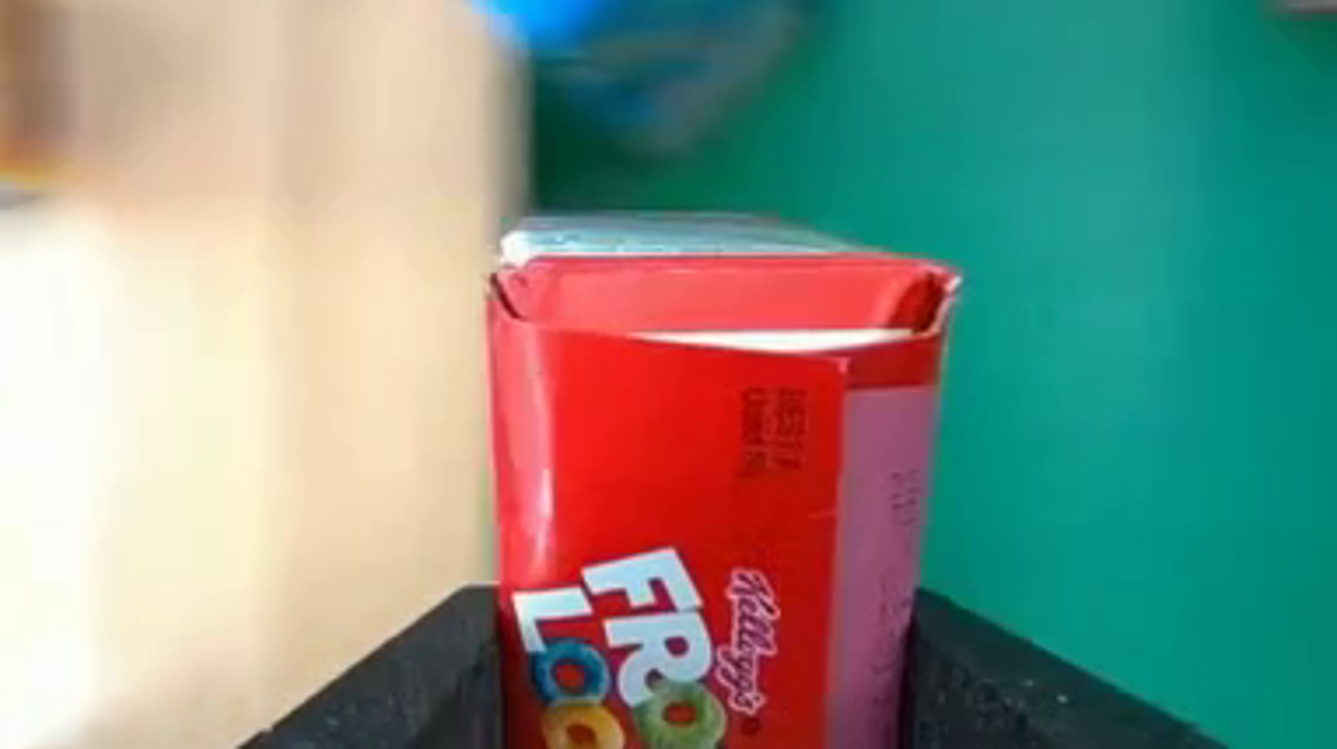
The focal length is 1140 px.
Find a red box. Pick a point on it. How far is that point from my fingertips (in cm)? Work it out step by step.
Where the fingertips would meet: pixel (699, 637), depth ≈ 11.0 cm
Red box: pixel (712, 341), depth ≈ 9.0 cm
Forward = object depth - fingertip depth = 9.0 - 11.0 = -2.0 cm
Right of the fingertips ≈ -0.1 cm
Down from the fingertips ≈ -2.7 cm
Total distance = sqrt(forward^2 + right^2 + down^2) = sqrt((-2.0)^2 + (-0.1)^2 + (-2.7)^2) = 3.4 cm
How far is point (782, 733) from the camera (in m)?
0.095
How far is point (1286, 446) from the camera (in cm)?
31.0
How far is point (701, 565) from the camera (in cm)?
9.3
